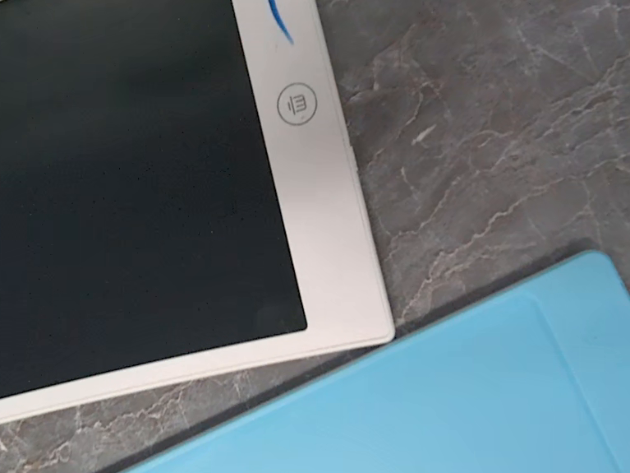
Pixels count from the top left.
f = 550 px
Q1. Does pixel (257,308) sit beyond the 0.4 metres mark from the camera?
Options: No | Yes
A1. No

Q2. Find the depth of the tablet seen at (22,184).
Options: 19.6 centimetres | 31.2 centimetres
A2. 19.6 centimetres

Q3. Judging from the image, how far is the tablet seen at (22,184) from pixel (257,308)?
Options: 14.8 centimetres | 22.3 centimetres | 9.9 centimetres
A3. 9.9 centimetres

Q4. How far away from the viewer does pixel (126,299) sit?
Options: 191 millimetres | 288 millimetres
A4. 191 millimetres

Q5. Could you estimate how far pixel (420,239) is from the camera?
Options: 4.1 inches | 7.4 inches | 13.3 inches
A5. 7.4 inches

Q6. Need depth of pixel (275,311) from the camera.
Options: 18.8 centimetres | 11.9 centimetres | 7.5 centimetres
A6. 18.8 centimetres

